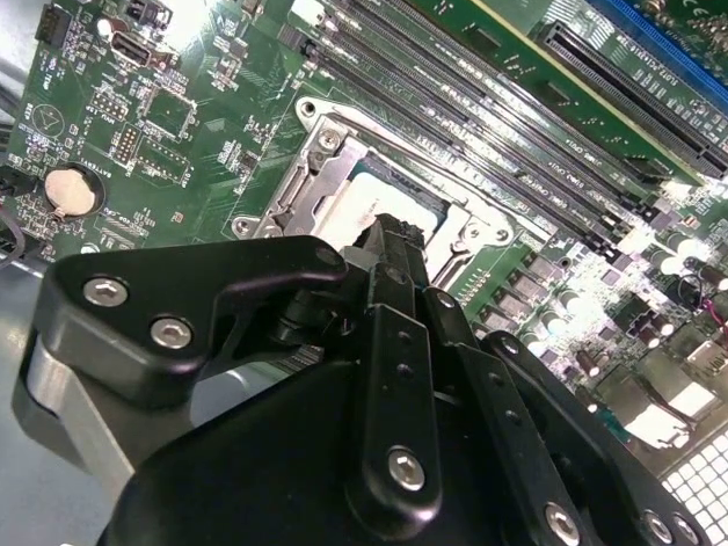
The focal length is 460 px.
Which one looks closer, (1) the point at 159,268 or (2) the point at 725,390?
(1) the point at 159,268

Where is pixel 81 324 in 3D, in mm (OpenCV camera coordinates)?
(-40, 7, 64)

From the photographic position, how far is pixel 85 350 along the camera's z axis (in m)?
0.065

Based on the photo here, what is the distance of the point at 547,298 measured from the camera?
8.15 inches

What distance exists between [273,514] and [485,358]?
5.9 cm

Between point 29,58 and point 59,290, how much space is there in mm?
171

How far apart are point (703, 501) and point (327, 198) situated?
19.4 cm

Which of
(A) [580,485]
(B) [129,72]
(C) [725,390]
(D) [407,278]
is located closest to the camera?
(A) [580,485]

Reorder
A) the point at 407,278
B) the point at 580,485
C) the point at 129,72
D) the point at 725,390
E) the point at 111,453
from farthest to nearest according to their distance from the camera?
the point at 725,390, the point at 129,72, the point at 407,278, the point at 580,485, the point at 111,453

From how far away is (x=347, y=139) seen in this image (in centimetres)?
17.4

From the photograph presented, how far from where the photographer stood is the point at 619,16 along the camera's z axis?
0.157 meters

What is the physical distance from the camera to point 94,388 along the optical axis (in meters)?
0.066

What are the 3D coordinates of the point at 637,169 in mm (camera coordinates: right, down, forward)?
(105, -40, 176)

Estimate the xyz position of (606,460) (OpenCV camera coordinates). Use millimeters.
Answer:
(47, 36, 89)

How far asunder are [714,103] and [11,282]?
0.286 meters

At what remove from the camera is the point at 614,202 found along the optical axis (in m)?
0.184

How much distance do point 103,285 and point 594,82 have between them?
0.168 meters

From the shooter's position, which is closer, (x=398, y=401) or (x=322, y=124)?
(x=398, y=401)

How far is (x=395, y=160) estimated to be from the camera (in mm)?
178

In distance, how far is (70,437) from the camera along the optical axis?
0.242 ft

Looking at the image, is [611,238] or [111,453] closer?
[111,453]

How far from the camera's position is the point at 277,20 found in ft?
0.531
